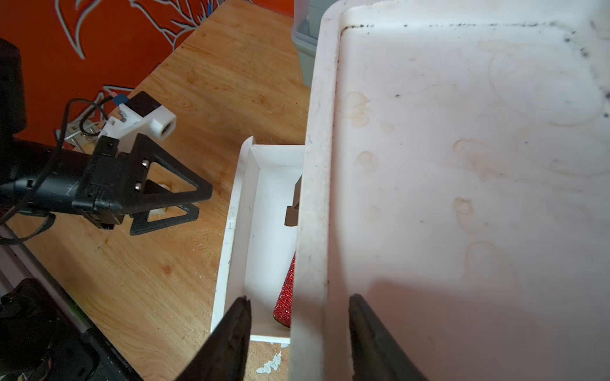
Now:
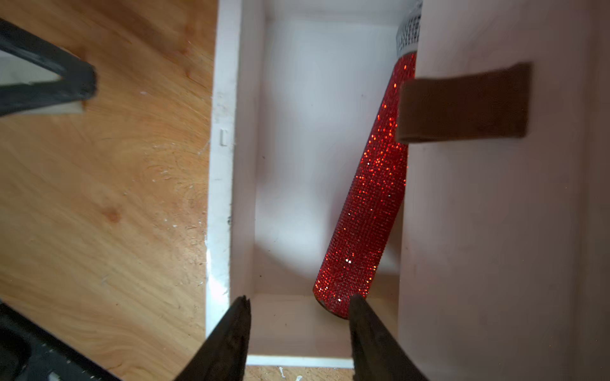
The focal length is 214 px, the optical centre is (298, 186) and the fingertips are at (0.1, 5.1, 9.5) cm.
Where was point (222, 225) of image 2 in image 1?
[225, 264]
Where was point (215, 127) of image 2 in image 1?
[228, 221]
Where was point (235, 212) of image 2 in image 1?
[233, 259]
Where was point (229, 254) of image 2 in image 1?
[227, 279]
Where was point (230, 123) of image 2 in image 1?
[234, 219]
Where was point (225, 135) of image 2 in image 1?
[231, 224]
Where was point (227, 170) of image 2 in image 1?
[230, 239]
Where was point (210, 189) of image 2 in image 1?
[222, 248]
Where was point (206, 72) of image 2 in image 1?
[228, 193]
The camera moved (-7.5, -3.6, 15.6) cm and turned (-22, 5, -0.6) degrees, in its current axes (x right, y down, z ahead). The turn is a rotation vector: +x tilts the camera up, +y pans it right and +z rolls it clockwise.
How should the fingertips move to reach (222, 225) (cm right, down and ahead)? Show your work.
Match in image 1: (225, 264)
Lens distortion: small, but non-square pixels can throw off triangulation
Estimated depth ≈ 12.2 cm
Right of the camera = (x − centre x) × depth / focal length = (222 − 298) × 12.2 / 214 = -4.3 cm
Down from the camera = (y − centre y) × depth / focal length = (225 − 186) × 12.2 / 214 = 2.2 cm
From the fingertips = (right, down, depth) − fingertips = (-4.3, 2.2, 12.2) − (0.1, 5.1, 9.5) = (-4.4, -2.9, 2.7) cm
Between the fingers? no
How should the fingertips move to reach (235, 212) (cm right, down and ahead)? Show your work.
Match in image 1: (233, 259)
Lens distortion: small, but non-square pixels can throw off triangulation
Estimated depth ≈ 13.1 cm
Right of the camera = (x − centre x) × depth / focal length = (235 − 298) × 13.1 / 214 = -3.9 cm
Down from the camera = (y − centre y) × depth / focal length = (212 − 186) × 13.1 / 214 = 1.6 cm
From the fingertips = (right, down, depth) − fingertips = (-3.9, 1.6, 13.1) − (0.1, 5.1, 9.5) = (-4.0, -3.5, 3.6) cm
Between the fingers? no
